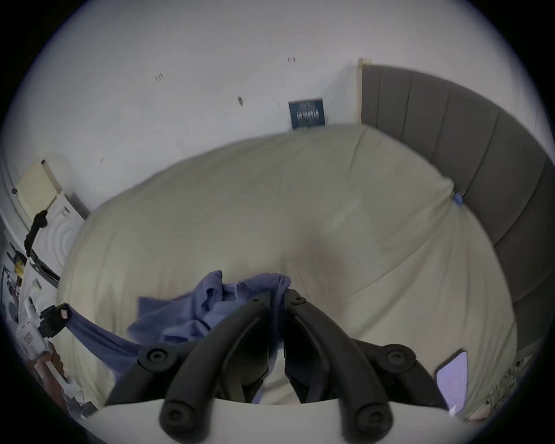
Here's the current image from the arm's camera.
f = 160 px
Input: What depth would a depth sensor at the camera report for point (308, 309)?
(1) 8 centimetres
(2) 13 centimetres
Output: (1)
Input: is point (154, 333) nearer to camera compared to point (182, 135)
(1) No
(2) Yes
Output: (2)
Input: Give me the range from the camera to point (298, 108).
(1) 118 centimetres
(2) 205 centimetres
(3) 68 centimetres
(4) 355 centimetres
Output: (3)
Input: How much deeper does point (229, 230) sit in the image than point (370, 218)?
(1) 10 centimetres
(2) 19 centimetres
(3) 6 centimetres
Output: (3)
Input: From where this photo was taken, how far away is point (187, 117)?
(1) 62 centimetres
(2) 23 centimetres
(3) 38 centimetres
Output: (1)
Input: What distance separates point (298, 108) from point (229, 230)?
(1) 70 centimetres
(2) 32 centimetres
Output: (1)
